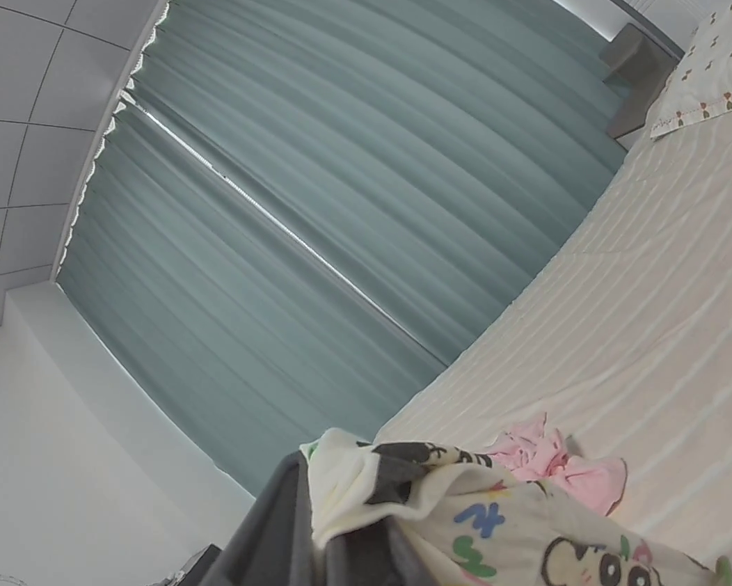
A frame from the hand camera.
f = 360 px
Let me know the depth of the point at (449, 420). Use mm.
about 1051 mm

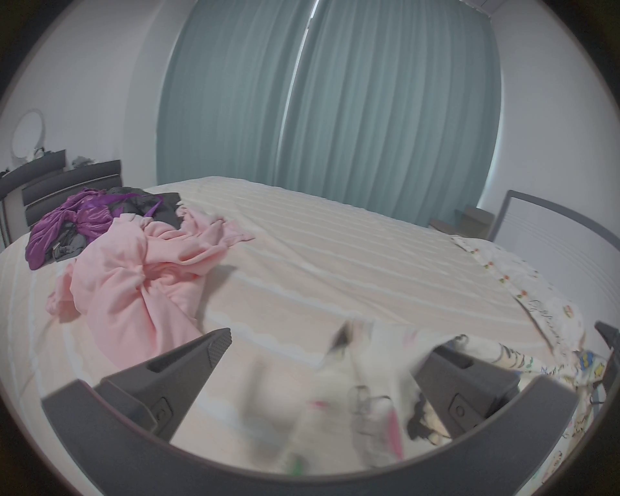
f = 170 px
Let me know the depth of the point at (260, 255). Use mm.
about 294 mm

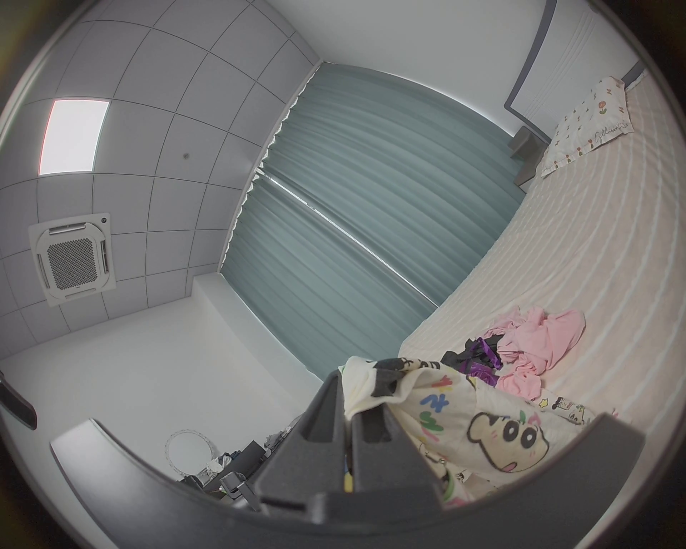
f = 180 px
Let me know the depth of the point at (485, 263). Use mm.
about 962 mm

